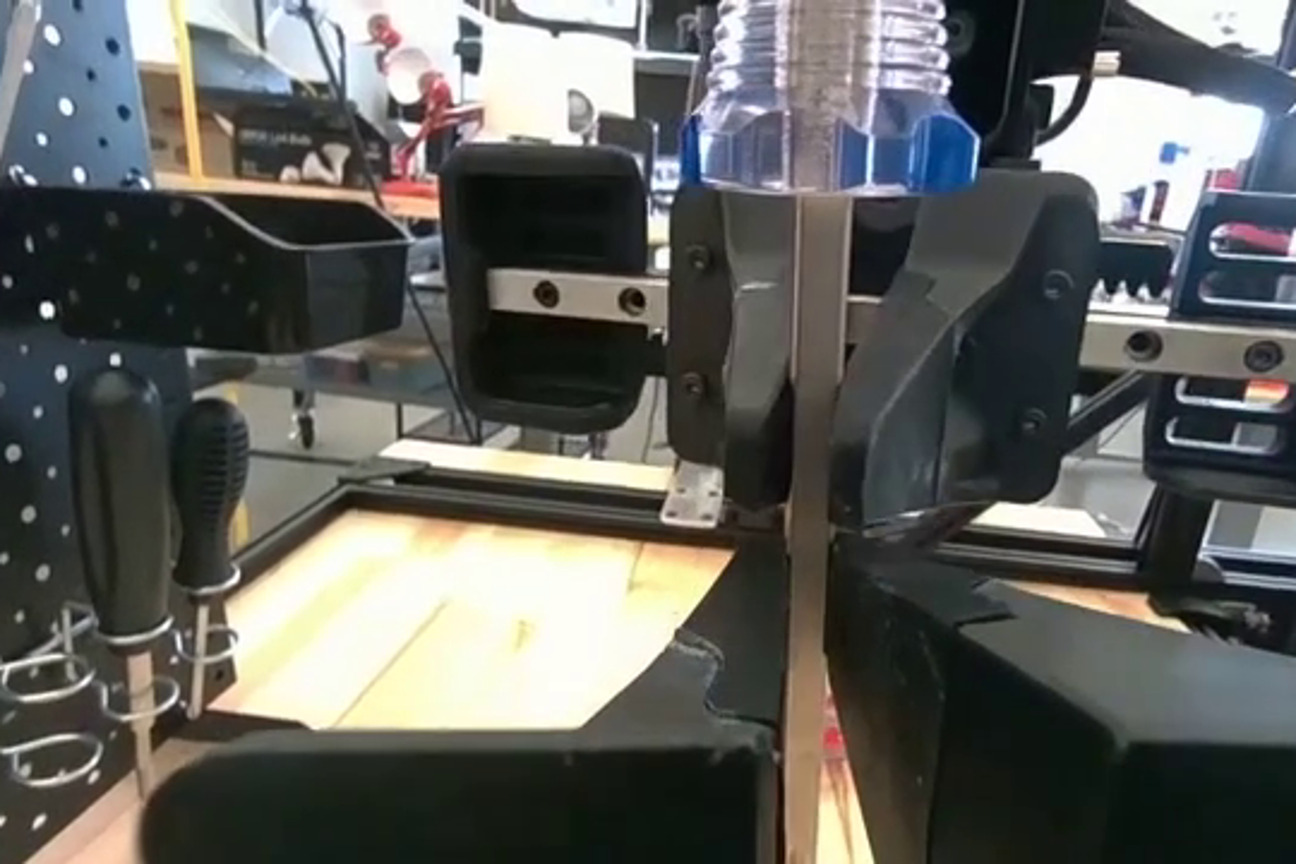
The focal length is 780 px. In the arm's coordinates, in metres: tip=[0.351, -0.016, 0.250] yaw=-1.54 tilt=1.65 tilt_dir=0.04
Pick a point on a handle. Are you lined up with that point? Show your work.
Handle: pixel (812, 97)
Spot straight below the gripper: (819, 575)
Gap right in the image ≈ -0.007 m
Gap up in the image ≈ -0.005 m, after correcting for the viewing angle (in raw pixels, the point is above the landing spot)
Image right, in the arm's axes = (cos(yaw), sin(yaw)) = (cos(-1.54), sin(-1.54)) = (0.031, -1.000)
Image up, in the arm's axes = (-sin(yaw), cos(yaw)) = (1.000, 0.031)
Move = gap right · image right + gap up · image up = -0.007 · (0.031, -1.000) + (-0.005) · (1.000, 0.031) = (-0.005, 0.007) m
Target = tip + move = (0.351, -0.016) + (-0.005, 0.007) = (0.346, -0.009) m
Distance to move = √((-0.005)² + 0.007²) = 0.009 m
Lined up (within 0.02 m)? 0.009 < 0.02, so yes
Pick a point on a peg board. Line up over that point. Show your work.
Peg board: pixel (27, 517)
Spot straight below the gripper: (819, 575)
Gap right in the image ≈ -0.286 m
Gap up in the image ≈ 0.180 m
Image right, in the arm's axes = (cos(yaw), sin(yaw)) = (cos(-1.54), sin(-1.54)) = (0.031, -1.000)
Image up, in the arm's axes = (-sin(yaw), cos(yaw)) = (1.000, 0.031)
Move = gap right · image right + gap up · image up = -0.286 · (0.031, -1.000) + 0.180 · (1.000, 0.031) = (0.171, 0.292) m
Target = tip + move = (0.351, -0.016) + (0.171, 0.292) = (0.522, 0.276) m
Distance to move = √(0.171² + 0.292²) = 0.338 m
Lined up before moving (within 0.02 m)? 0.338 ≥ 0.02, so no
